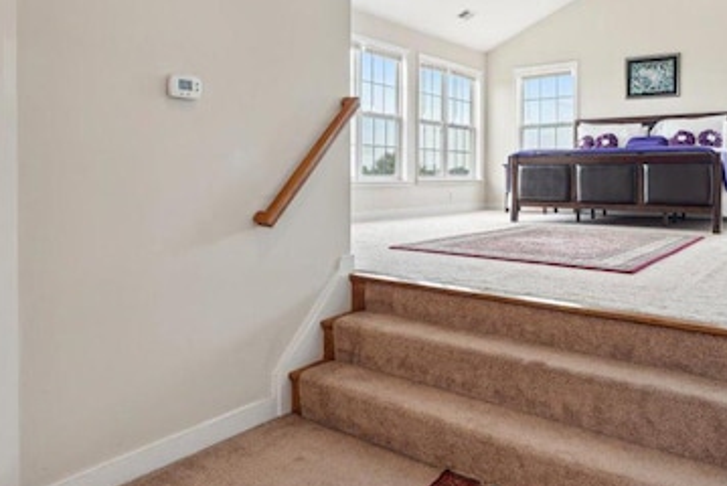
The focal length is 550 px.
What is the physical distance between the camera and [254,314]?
2.28 meters

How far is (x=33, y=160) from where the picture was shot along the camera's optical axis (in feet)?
5.01

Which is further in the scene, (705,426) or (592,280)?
(592,280)

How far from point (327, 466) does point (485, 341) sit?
786 mm

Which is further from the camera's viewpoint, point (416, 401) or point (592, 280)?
point (592, 280)

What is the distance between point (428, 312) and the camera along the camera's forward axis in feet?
8.45

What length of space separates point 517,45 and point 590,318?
22.6 feet

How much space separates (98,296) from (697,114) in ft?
23.8

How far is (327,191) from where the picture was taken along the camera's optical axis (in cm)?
258

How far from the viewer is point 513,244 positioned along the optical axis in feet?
14.0

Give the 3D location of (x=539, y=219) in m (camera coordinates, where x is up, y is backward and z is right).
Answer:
(0.30, -6.39, 2.01)

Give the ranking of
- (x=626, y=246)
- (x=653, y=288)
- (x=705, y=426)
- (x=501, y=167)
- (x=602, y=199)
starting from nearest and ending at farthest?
(x=705, y=426)
(x=653, y=288)
(x=626, y=246)
(x=602, y=199)
(x=501, y=167)

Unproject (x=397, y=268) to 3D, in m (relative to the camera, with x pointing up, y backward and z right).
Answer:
(-0.12, -3.14, 0.19)

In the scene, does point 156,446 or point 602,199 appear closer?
point 156,446

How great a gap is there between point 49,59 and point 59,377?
0.95 m

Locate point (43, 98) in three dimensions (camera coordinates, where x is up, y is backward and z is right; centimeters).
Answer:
(43, -152, -94)

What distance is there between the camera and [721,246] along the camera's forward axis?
4.30 m

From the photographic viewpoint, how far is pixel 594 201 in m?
5.59

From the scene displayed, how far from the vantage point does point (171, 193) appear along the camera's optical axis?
1903 millimetres

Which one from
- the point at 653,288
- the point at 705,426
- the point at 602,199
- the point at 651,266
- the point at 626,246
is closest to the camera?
the point at 705,426

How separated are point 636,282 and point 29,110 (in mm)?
2732

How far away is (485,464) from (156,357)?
1172 mm

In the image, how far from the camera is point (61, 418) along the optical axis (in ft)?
5.60
